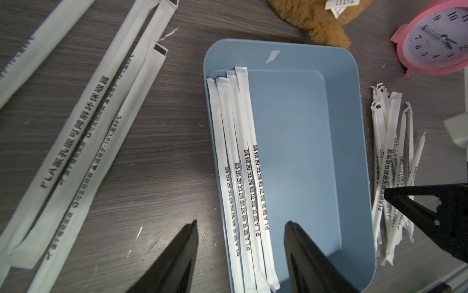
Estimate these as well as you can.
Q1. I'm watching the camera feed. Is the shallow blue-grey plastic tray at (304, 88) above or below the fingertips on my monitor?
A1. above

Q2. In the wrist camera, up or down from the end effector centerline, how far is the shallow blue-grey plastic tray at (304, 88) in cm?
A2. 5.0 up

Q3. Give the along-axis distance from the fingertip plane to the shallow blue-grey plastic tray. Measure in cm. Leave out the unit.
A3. 15.6

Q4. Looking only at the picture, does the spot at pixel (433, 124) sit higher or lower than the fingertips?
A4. higher

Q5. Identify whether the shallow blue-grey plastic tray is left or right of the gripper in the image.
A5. right

